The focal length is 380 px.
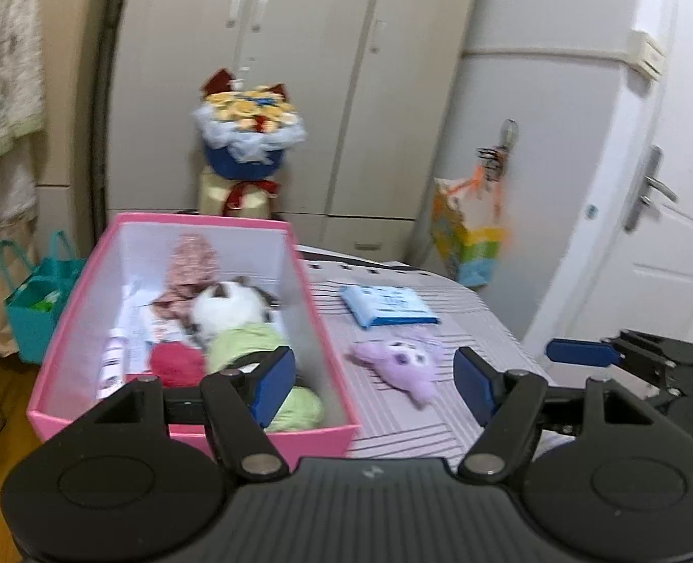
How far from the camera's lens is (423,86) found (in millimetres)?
1090

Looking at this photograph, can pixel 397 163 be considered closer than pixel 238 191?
No

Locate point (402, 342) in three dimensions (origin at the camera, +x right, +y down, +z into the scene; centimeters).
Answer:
(6.2, 7.0, 42.4)

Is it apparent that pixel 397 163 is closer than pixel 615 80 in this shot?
No

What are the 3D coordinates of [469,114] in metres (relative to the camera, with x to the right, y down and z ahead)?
(0.389, -0.532, 1.085)

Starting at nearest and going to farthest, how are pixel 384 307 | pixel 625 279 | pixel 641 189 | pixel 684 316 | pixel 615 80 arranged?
pixel 384 307
pixel 615 80
pixel 641 189
pixel 625 279
pixel 684 316

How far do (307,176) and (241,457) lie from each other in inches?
44.46

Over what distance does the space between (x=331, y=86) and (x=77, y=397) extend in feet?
3.37

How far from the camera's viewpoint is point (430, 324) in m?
0.53

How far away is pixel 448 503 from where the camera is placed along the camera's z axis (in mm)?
51

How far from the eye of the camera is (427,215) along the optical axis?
4.305ft

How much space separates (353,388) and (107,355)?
0.26 m

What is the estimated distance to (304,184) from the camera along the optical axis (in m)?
1.14

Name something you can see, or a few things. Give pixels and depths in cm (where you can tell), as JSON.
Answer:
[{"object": "red ball", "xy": [177, 364], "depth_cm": 29.9}, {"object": "purple plush toy", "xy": [407, 364], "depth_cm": 39.8}, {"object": "white plush", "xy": [229, 308], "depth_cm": 35.6}, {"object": "panda plush toy", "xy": [243, 348], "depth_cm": 30.0}, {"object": "floral cloth", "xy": [191, 261], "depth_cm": 37.6}, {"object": "teal bag", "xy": [35, 302]}]

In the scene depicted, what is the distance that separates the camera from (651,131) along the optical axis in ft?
2.00

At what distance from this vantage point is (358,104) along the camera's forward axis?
1059 mm

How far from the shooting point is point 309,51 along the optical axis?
92.3 centimetres

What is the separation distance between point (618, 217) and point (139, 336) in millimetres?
946
